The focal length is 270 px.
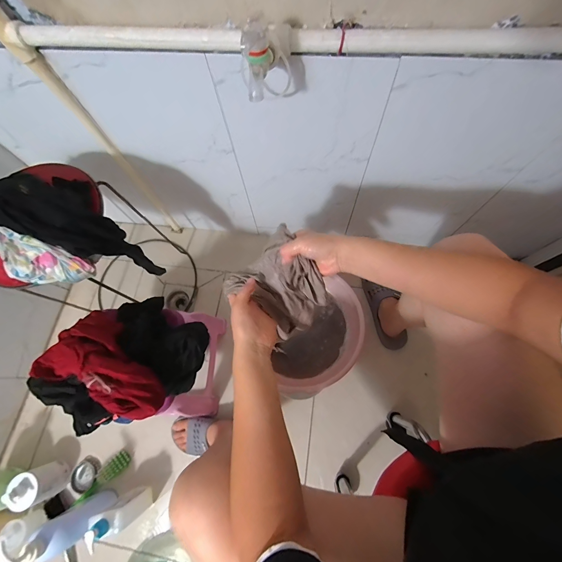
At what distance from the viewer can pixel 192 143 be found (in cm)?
64.4

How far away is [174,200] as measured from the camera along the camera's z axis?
88.8cm

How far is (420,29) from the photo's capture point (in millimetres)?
375

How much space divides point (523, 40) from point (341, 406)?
0.855 metres

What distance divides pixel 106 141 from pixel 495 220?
3.475ft

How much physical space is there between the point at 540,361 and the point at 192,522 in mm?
470

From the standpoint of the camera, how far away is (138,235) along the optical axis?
1059 mm

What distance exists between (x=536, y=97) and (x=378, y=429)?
2.713ft

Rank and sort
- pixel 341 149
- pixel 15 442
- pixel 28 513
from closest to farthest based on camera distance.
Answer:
pixel 341 149 → pixel 28 513 → pixel 15 442

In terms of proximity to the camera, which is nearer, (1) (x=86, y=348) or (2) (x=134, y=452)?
(1) (x=86, y=348)

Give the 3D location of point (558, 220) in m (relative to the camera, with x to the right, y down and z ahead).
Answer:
(0.717, -0.157, 0.709)

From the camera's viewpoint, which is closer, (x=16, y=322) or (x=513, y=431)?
(x=513, y=431)

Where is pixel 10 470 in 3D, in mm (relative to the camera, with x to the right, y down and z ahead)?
(-805, 564, 816)

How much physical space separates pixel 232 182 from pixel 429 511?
0.791m

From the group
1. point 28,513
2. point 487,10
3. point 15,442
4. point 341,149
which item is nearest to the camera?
point 487,10

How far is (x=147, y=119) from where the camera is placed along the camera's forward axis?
0.605 meters

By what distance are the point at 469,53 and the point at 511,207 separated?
502 millimetres

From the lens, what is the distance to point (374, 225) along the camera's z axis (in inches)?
34.01

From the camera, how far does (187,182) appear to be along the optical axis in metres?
0.789

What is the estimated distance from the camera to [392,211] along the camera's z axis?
2.579 feet

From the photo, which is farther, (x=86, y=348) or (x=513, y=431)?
(x=86, y=348)

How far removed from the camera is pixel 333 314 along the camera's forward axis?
0.865 meters

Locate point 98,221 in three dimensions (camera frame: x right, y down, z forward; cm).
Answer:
(-35.2, -11.7, 53.1)
